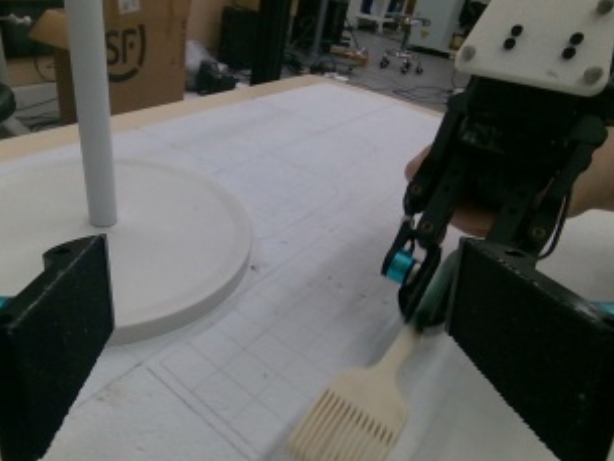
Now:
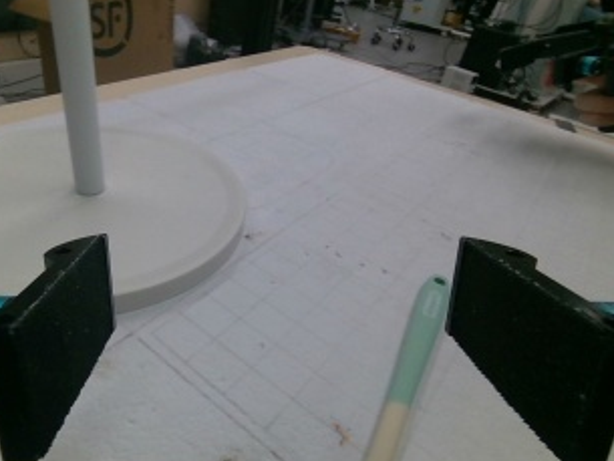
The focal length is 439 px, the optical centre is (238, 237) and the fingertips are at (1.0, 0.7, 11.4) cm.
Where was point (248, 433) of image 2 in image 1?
out of view
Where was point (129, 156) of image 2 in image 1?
[141, 187]
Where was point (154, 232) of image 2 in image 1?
[163, 263]
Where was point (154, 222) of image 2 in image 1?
[163, 253]
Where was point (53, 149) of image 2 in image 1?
[69, 181]
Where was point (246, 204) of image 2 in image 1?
[252, 235]
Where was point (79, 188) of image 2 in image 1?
[93, 219]
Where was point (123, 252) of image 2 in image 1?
[135, 283]
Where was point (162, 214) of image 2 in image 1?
[171, 245]
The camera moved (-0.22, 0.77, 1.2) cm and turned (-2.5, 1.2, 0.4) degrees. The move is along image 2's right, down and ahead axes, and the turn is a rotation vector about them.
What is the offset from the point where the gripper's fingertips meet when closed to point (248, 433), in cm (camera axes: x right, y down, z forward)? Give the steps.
In image 1: out of view, so can't triangulate
Depth by eye ≈ 17.6 cm
Right of the camera = (x - centre x) × depth / focal length = (248 - 238) × 17.6 / 439 = 0.4 cm
Down from the camera = (y - centre y) × depth / focal length = (433 - 237) × 17.6 / 439 = 7.9 cm
Offset = (right, down, depth) - fingertips = (0.4, 7.9, 17.6) - (1.0, 0.7, 11.4) = (-0.6, 7.2, 6.2) cm
Between the fingers? no
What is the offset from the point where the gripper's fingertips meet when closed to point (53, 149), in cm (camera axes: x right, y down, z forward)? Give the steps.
In image 1: (69, 181)
Lens distortion: small
Corrected for the turn = (69, 181) rotated by (2.5, -1.2, -0.4) degrees = (57, 162)
Shift in y = 162 - 149 = 13 px
Pixels from centre = 162 - 237 = -75 px
Depth = (focal length × move down - pixels from centre × move ahead) / shift = (439 × 0.77 - (-75) × 1.2) / 13 = (338.03 - (-90)) / 13 = 428.03 / 13 = 32.9 cm
Right of the camera = (x - centre x) × depth / focal length = (53 - 238) × 32.9 / 439 = -13.9 cm
Down from the camera = (y - centre y) × depth / focal length = (149 - 237) × 32.9 / 439 = -6.6 cm
Offset = (right, down, depth) - fingertips = (-13.9, -6.6, 32.9) - (1.0, 0.7, 11.4) = (-14.9, -7.3, 21.5) cm
Between the fingers? no
